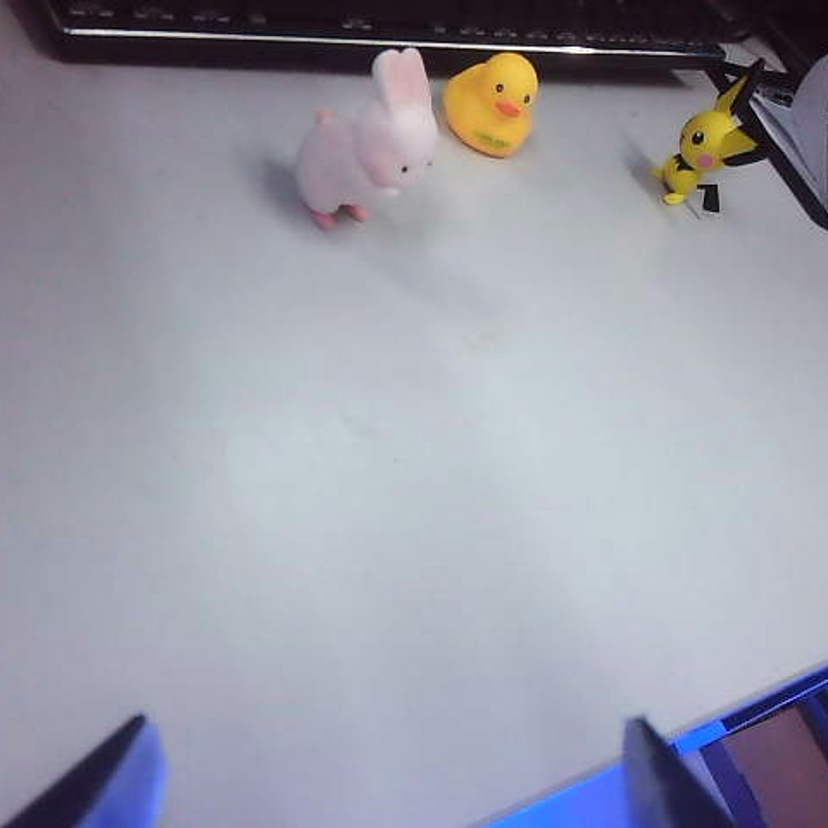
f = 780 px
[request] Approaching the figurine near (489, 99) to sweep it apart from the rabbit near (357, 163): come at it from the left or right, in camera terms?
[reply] left
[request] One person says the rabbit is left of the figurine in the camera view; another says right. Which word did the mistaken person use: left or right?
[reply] right
